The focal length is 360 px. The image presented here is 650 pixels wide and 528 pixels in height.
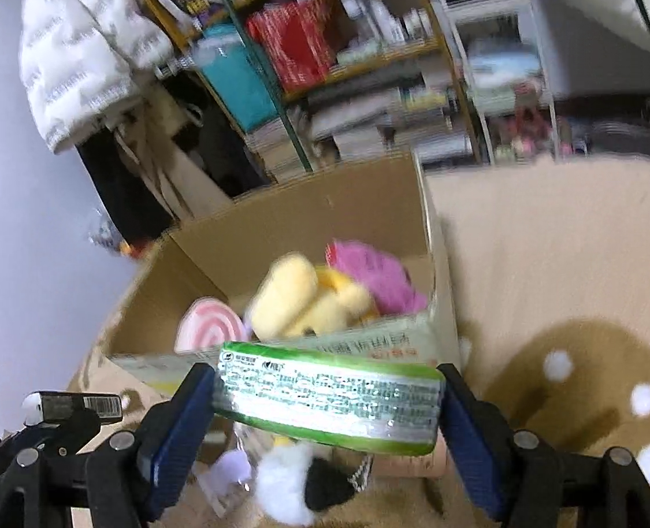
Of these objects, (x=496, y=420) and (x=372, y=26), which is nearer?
(x=496, y=420)

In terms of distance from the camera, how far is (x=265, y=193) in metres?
0.286

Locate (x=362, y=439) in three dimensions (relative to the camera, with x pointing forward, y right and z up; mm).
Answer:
(94, 11, -50)

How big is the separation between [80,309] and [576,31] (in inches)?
77.69

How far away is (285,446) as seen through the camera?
215 mm

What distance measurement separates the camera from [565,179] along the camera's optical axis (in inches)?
11.68

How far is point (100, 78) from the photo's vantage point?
0.679 m

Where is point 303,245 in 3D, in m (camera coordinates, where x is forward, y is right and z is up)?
(0.317, -0.019, 0.017)

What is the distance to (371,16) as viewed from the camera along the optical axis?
0.818 meters

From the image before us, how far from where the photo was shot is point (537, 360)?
0.205 metres

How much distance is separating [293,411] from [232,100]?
1034mm

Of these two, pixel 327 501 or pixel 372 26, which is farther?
pixel 372 26

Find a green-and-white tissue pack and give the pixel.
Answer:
[327,398]

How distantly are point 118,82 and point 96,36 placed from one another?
6.61 inches

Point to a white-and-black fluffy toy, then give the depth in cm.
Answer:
[301, 486], 19.2 cm

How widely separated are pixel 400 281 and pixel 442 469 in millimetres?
142

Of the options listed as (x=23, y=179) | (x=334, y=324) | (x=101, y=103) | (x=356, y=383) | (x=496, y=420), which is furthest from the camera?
(x=23, y=179)

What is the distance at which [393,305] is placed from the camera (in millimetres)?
245

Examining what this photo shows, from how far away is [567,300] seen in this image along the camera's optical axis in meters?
0.220
